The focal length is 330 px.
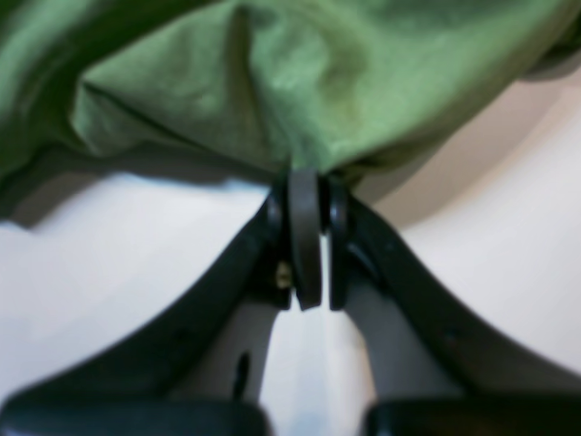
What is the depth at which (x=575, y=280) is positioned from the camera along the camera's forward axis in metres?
0.117

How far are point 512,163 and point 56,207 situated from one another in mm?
194

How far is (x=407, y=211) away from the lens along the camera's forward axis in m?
0.128

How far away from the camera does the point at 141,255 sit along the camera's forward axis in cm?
15.0

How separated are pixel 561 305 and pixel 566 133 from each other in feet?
0.216

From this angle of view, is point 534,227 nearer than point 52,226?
Yes

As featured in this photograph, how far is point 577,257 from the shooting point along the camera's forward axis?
117mm

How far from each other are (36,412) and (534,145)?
0.503ft

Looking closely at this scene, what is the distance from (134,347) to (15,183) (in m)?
0.150

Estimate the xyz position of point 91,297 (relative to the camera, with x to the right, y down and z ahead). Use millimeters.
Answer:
(-87, 35, 155)

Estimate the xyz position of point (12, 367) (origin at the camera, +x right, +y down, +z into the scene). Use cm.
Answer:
(-12.8, 6.9, 16.3)

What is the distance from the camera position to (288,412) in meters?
0.139

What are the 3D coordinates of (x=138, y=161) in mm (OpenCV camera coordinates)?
(-66, -25, 151)

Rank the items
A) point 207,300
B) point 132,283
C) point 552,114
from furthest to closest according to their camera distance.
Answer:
point 132,283, point 552,114, point 207,300

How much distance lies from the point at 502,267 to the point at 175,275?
134 mm

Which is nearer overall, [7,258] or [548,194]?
[548,194]

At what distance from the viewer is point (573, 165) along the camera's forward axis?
116 mm

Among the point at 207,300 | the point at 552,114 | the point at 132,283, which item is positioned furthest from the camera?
the point at 132,283

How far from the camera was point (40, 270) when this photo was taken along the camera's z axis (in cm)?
15.9

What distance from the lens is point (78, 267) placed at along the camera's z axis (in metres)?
0.156

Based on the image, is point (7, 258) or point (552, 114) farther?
point (7, 258)

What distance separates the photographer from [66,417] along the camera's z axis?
0.129ft

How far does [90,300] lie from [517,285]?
18.0 centimetres
